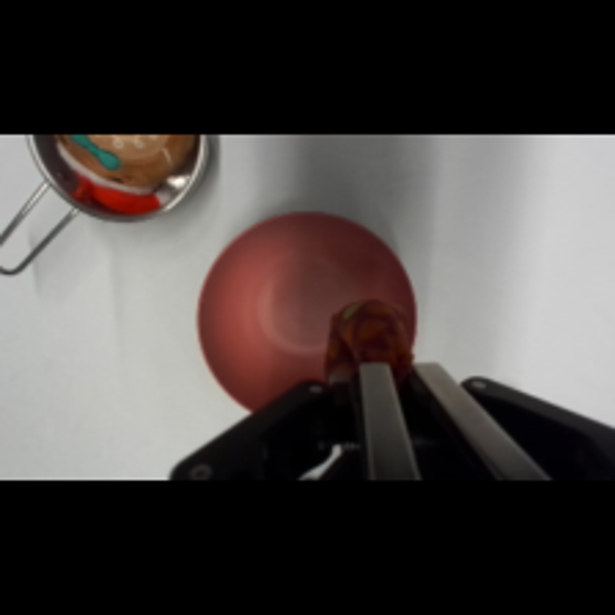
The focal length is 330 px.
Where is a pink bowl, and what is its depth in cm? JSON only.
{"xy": [267, 306], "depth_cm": 31.7}
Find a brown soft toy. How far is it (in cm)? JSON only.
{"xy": [124, 174], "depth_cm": 24.4}
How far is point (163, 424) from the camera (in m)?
0.344
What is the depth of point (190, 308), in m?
0.321
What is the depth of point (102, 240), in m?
0.306
